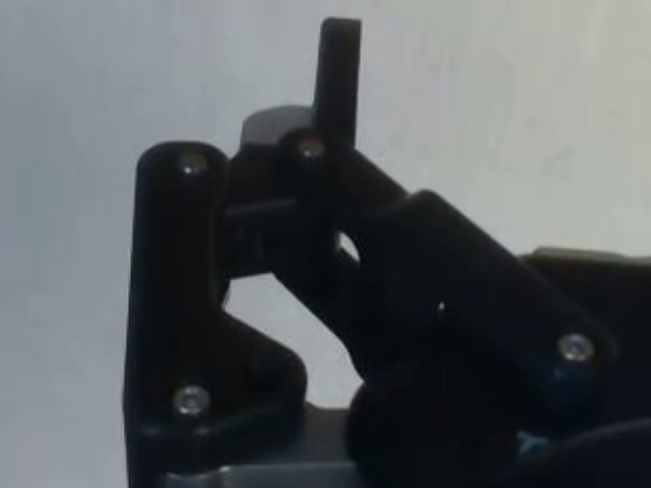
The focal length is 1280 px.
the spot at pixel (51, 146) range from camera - 19.5 in.
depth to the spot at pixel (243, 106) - 19.0 in.
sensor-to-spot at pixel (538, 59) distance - 18.3 in.
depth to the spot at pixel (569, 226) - 19.9 in.
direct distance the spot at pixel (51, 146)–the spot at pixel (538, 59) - 7.4 in.
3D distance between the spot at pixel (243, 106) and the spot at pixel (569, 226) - 5.4 in.
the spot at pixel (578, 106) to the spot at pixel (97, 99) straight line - 7.1 in.
